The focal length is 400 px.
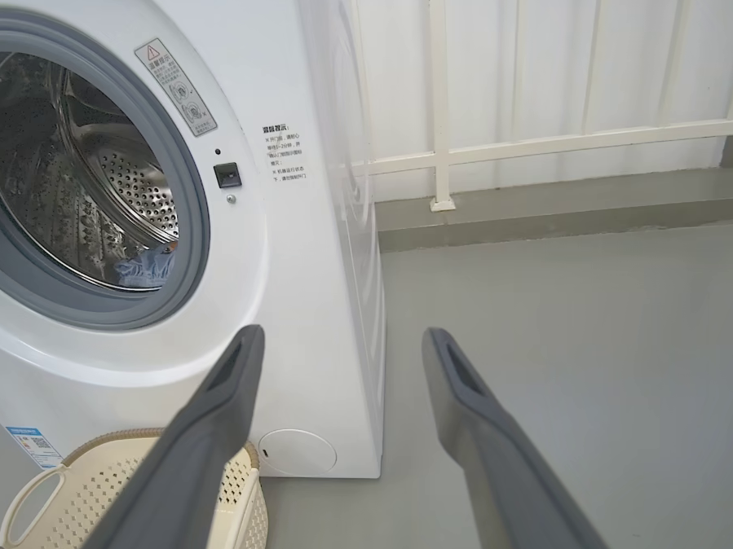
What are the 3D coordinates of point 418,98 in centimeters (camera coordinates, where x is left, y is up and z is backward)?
(-13.7, 46.3, -106.6)

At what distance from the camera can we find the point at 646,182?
3.900 feet

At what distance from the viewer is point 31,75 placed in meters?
0.52

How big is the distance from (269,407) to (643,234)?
1.04 m

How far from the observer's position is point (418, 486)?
22.14 inches

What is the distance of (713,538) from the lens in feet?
1.53

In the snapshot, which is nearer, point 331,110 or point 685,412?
point 331,110

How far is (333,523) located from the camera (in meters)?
0.53

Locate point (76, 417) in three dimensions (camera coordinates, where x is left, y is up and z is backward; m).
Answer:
(0.420, -0.209, -0.539)

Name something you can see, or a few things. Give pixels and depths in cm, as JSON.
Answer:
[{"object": "white railing", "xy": [545, 146], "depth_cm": 111.5}]

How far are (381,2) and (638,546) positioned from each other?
3.660 ft

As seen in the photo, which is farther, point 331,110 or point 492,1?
point 492,1

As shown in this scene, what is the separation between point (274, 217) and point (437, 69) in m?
0.81

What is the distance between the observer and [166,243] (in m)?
0.61

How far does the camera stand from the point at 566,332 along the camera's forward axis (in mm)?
791

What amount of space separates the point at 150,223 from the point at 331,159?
48.3 centimetres

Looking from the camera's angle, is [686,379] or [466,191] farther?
[466,191]

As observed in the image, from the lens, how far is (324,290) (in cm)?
40.1
